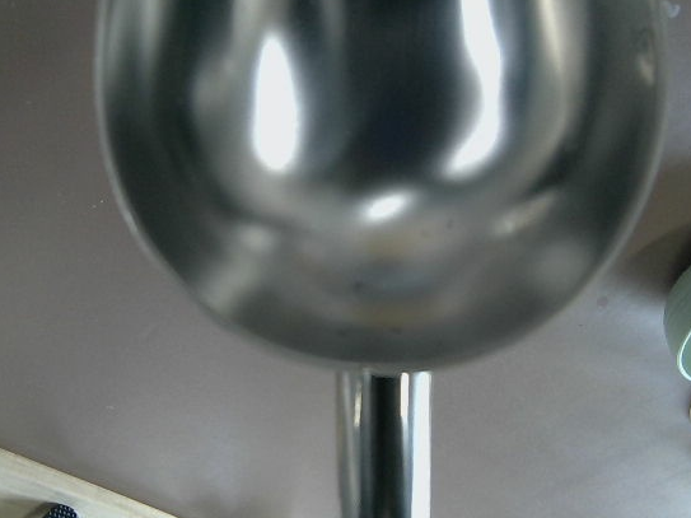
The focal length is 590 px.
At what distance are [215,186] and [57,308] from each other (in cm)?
25.5

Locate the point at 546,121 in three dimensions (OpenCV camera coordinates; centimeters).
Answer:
(6.0, -4.1, 17.9)

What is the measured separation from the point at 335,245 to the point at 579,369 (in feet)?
1.399

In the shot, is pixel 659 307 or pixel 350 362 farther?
pixel 659 307

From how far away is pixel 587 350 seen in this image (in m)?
0.495

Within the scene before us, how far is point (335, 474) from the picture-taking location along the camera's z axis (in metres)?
0.551

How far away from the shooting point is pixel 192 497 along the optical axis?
535mm

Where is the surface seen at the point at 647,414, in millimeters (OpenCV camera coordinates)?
(295, 152, 583)

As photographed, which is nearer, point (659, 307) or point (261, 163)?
point (261, 163)

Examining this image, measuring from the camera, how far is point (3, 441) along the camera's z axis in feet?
1.427

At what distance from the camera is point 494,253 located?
16.5 cm

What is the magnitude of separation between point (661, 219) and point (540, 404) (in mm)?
207

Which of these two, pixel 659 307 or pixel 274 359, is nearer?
pixel 274 359

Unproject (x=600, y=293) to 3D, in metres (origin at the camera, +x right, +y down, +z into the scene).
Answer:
(0.191, 0.026, 0.449)

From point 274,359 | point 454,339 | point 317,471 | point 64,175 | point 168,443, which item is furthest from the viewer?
point 317,471

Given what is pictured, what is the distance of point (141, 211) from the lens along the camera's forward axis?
16.6cm

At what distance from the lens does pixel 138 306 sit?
37.3cm

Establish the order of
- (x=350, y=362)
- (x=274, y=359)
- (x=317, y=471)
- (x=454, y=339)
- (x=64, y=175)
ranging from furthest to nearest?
(x=317, y=471)
(x=274, y=359)
(x=64, y=175)
(x=454, y=339)
(x=350, y=362)

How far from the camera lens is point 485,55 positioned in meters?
0.171

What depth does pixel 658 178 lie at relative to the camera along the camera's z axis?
38.4 cm

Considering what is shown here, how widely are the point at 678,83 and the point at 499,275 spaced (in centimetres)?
24.8

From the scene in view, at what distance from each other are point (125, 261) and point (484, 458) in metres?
0.407

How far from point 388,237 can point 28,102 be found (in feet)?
0.713
